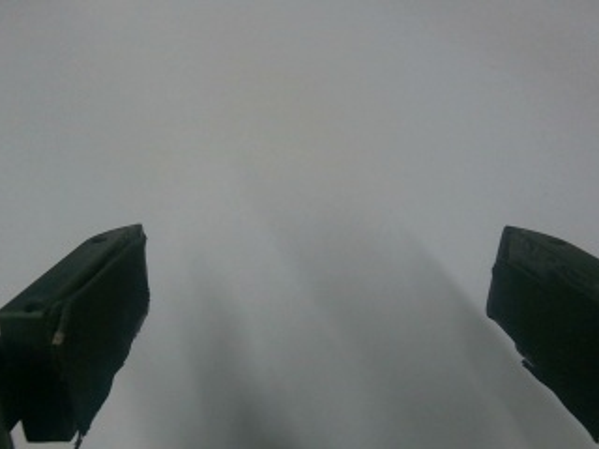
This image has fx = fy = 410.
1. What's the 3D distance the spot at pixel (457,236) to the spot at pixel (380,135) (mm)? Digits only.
66
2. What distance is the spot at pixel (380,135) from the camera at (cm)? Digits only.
21.0
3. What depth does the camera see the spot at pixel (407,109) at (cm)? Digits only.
22.3
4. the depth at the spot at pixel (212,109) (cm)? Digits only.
21.4
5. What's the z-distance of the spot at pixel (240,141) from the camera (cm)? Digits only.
20.2
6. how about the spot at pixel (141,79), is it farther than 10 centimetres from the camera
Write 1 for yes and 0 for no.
1
